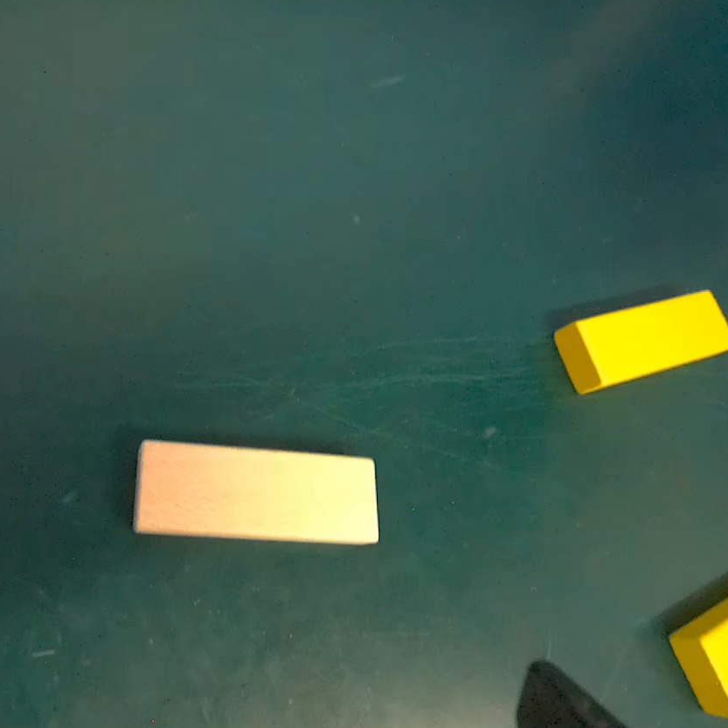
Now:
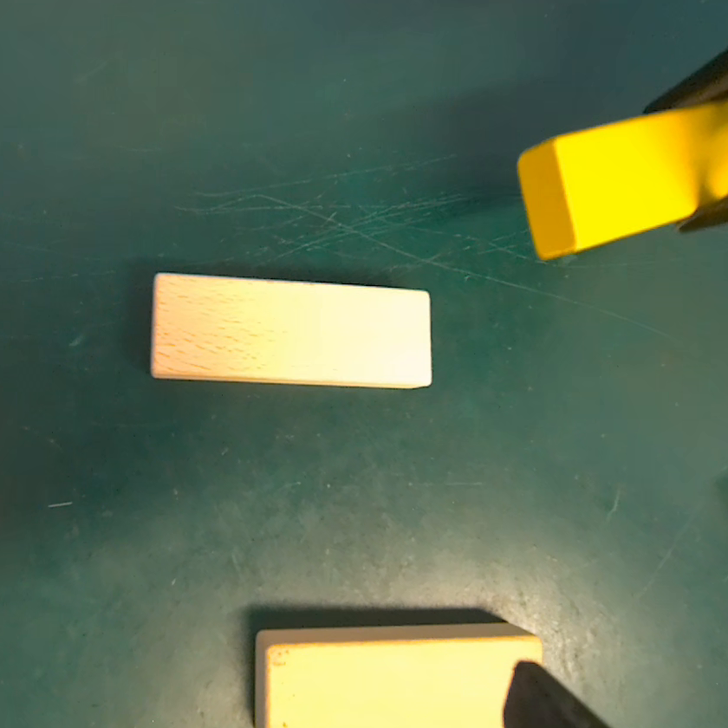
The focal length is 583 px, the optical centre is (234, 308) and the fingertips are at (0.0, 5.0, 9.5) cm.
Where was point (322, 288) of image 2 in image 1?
[284, 455]
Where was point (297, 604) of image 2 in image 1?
out of view
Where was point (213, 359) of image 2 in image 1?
[190, 516]
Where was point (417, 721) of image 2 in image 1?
out of view
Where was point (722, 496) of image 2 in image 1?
[641, 646]
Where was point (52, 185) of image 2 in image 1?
[56, 361]
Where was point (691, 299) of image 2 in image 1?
[595, 466]
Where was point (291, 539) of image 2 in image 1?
[257, 689]
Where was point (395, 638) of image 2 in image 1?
out of view
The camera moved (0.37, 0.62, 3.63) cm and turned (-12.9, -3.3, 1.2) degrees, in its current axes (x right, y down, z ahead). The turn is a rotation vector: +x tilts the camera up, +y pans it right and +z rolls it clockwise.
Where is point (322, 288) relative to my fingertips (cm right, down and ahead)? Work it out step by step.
Match in image 1: (284, 455)
Lens distortion: small, but non-square pixels can throw off triangulation
Estimated depth ≈ 17.2 cm
Right of the camera = (x - centre x) * depth / focal length = (322 - 234) * 17.2 / 583 = 2.6 cm
Down from the camera = (y - centre y) * depth / focal length = (288 - 308) * 17.2 / 583 = -0.6 cm
Offset = (right, down, depth) - fingertips = (2.6, -0.6, 17.2) - (0.0, 5.0, 9.5) = (2.6, -5.6, 7.7) cm
Between the fingers? no
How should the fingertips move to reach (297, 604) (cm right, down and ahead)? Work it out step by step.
Match in image 1: out of view, so can't triangulate
Estimated depth ≈ 17.8 cm
Right of the camera ≈ 1.9 cm
Down from the camera ≈ 8.5 cm
Offset = (right, down, depth) - fingertips = (1.9, 8.5, 17.8) - (0.0, 5.0, 9.5) = (1.9, 3.5, 8.3) cm
Between the fingers? no
